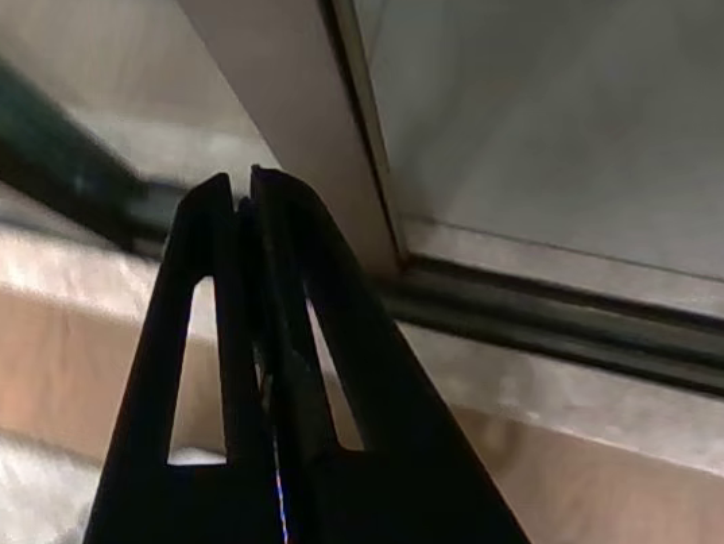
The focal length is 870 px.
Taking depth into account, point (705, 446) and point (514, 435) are 8.4 in apart.
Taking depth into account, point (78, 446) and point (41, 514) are 4.3 in apart.
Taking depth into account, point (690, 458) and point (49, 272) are 34.9 in apart.
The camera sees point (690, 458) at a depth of 44.5 in.
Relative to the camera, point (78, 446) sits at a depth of 47.7 in.
